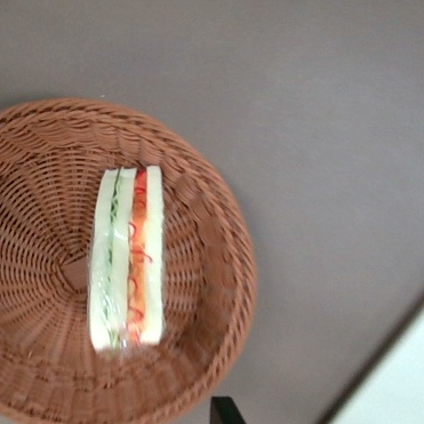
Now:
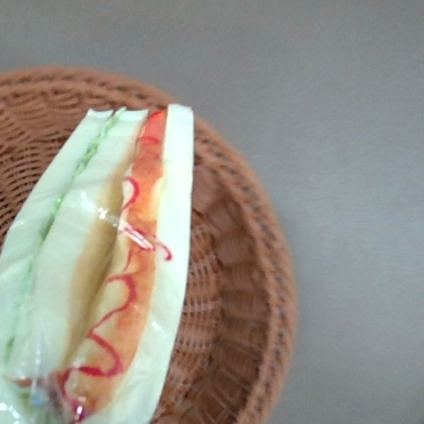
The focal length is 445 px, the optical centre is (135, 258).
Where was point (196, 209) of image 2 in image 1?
[183, 202]
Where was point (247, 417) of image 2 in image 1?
[220, 361]
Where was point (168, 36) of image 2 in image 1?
[160, 59]
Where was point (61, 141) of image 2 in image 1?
[76, 149]
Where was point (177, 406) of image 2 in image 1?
[170, 352]
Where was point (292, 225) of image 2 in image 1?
[260, 213]
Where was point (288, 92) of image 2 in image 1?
[258, 106]
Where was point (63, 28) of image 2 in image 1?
[74, 53]
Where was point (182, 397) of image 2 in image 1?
[173, 346]
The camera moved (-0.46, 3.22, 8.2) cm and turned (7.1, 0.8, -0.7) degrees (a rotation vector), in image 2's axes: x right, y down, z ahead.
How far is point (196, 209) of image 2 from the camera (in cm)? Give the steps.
Match in image 1: (183, 202)
Lens distortion: small
With the camera's turn undone = (183, 202) rotated by (-7.1, -0.8, 0.7) degrees = (177, 258)
Shift in y = 258 - 209 = 49 px
Pixels from centre = 258 - 258 = 0 px
Depth = (focal length * move down - pixels from centre * move ahead) / shift = (445 * 3.22 - 0 * 8.2) / 49 = (1432.9 - 0) / 49 = 1432.9 / 49 = 29.2 cm
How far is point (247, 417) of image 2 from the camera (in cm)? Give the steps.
Match in image 1: (220, 361)
Lens distortion: small
With the camera's turn undone = (220, 361) rotated by (-7.1, -0.8, 0.7) degrees = (215, 422)
Shift in x = 215 - 247 = -32 px
Pixels from centre = 215 - 135 = 80 px
Depth = (focal length * move right - pixels from centre * move ahead) / shift = (445 * (-0.46) - 80 * 8.2) / (-32) = (-204.7 - 656) / (-32) = -860.7 / (-32) = 26.9 cm
